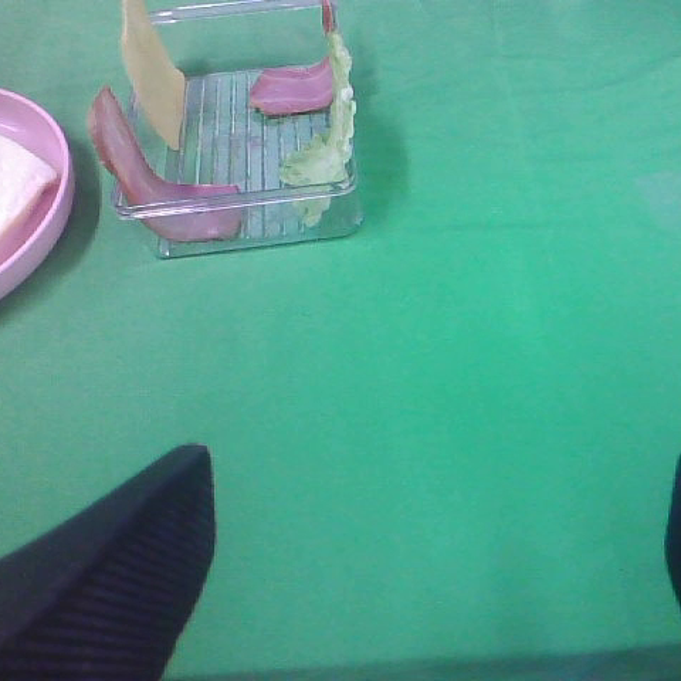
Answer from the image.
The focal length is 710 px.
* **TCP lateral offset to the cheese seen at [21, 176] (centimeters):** 24.5 left
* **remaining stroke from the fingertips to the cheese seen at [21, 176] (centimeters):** 33.2
